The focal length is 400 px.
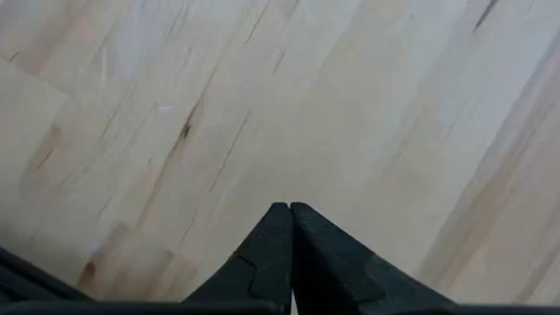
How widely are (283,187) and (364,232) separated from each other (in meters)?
0.044

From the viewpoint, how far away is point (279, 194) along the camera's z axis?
0.598 feet

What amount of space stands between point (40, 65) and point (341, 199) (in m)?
0.143

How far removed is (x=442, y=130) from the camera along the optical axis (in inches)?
7.68

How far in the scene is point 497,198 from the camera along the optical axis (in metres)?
0.203

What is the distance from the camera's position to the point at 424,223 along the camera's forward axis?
0.645ft

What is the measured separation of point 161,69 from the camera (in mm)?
168

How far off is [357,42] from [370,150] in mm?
49

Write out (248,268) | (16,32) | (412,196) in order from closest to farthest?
(248,268)
(16,32)
(412,196)

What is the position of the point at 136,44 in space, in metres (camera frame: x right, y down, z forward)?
(-0.061, -0.048, 0.166)

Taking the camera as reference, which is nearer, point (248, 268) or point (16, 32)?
point (248, 268)

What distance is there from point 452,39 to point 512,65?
0.033 metres

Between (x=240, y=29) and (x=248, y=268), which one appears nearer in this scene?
(x=248, y=268)

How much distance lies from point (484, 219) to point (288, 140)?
10.3 cm

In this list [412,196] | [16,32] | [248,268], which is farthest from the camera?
[412,196]

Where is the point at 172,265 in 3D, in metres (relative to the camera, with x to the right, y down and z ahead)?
(-0.048, 0.048, 0.175)

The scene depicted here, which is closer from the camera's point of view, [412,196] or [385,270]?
[385,270]

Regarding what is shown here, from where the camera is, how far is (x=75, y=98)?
0.162m

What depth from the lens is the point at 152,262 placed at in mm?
173

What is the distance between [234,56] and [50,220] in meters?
0.106

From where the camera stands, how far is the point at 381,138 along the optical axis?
0.190 meters

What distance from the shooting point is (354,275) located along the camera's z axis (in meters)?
0.065

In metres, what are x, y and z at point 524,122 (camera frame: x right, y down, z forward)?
(0.116, -0.017, 0.203)
